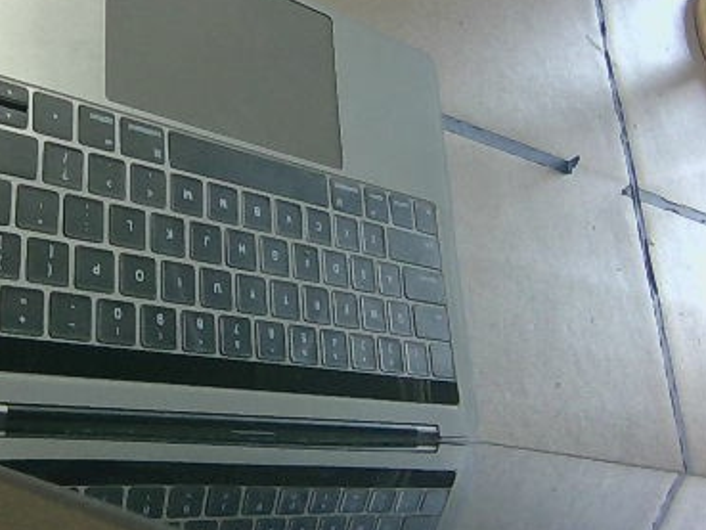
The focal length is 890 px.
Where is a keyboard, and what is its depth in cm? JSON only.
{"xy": [106, 243], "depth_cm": 33.5}
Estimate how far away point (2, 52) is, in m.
0.33
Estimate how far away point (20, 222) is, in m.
0.31
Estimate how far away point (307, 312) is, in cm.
39.2
